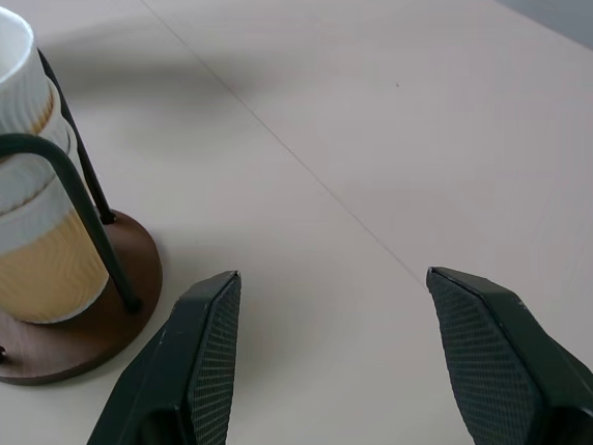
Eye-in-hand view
1. Which is more close to camera, the surface at (135, 217) or the surface at (196, 37)? Reply in plain English.
Of the surface at (135, 217) and the surface at (196, 37), the lower depth value goes to the surface at (135, 217).
2. Which is more close to camera, the surface at (15, 223) or the surface at (553, 340)? Reply in plain English.
Of the surface at (15, 223) and the surface at (553, 340), the lower depth value goes to the surface at (553, 340).
3. Which is more close to camera, the surface at (41, 80) or the surface at (507, 424)? Reply in plain English.
Of the surface at (41, 80) and the surface at (507, 424), the lower depth value goes to the surface at (507, 424).
